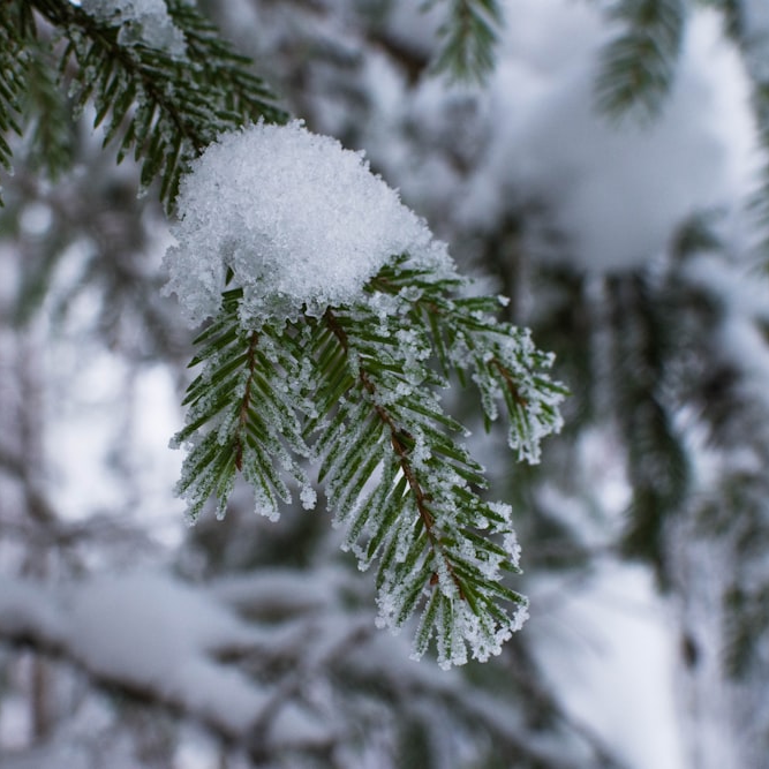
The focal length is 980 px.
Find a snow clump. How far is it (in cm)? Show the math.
Position in the image: (286, 225)
Opposite edges: (173, 234), (422, 220)
Apparent size = sqrt((422 - 173)^2 + (234 - 220)^2) = 249 px
True size ≈ 5.6 cm
Distance from the camera = focal length * true size / apparent size = 980 * 5.6 / 249 = 22.0 cm
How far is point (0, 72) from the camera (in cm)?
23.2
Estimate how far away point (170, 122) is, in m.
0.24
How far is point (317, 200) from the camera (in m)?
0.22
